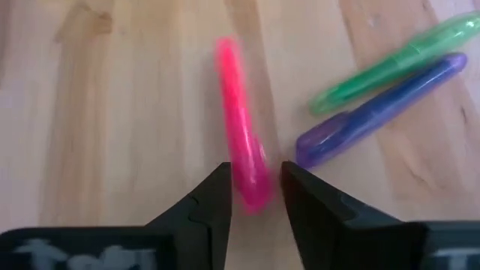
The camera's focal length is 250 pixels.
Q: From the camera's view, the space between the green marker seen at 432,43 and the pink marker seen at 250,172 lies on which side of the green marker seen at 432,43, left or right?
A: left
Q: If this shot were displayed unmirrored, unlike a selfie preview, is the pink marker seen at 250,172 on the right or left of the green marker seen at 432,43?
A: left
